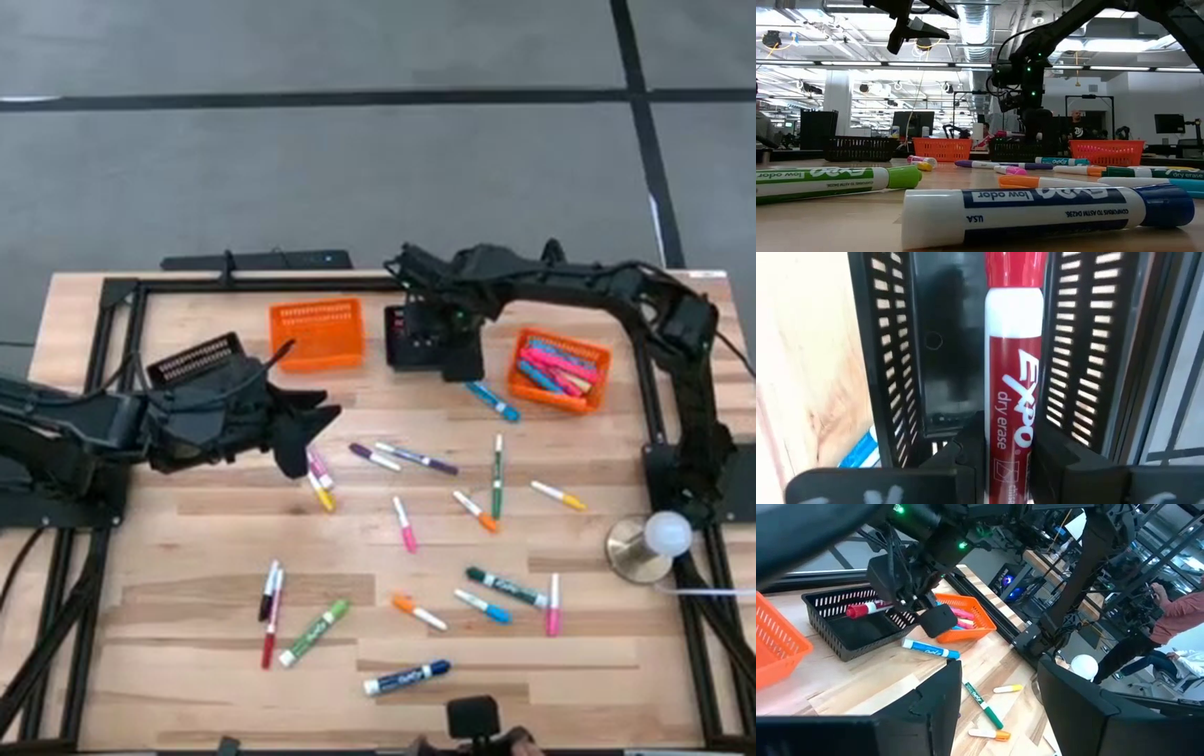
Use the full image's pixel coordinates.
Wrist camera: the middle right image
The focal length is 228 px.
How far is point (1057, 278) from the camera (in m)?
0.134
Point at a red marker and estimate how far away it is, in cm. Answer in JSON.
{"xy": [1014, 357], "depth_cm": 6.3}
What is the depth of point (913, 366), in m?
0.128
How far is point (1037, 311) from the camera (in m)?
0.061
